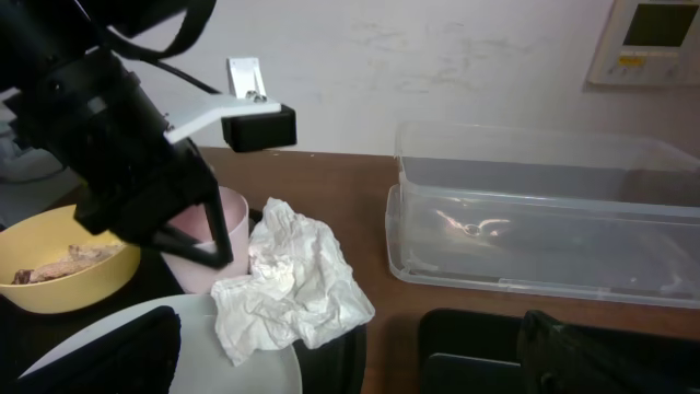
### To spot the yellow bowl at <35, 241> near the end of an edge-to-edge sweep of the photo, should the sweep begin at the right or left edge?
right

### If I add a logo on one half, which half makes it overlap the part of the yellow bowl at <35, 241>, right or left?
left

